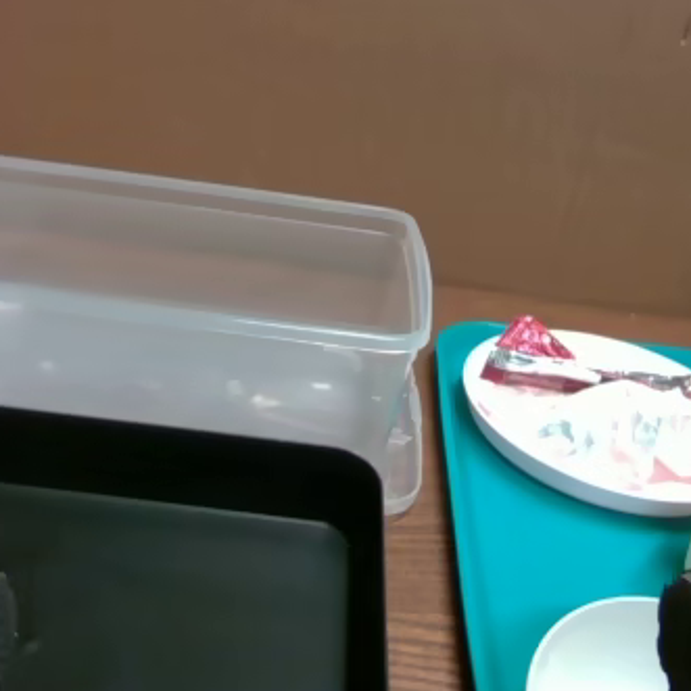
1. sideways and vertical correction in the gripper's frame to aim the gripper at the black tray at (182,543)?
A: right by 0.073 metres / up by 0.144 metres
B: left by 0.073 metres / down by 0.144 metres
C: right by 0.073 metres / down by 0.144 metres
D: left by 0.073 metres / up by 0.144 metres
B
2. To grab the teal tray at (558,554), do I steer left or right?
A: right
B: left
A
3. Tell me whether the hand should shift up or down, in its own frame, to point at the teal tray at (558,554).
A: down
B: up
A
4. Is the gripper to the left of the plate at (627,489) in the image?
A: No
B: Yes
B
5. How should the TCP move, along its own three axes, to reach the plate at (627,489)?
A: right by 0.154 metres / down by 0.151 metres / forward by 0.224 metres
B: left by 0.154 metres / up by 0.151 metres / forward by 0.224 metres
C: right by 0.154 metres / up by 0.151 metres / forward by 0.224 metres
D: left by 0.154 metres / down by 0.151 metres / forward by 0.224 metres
A
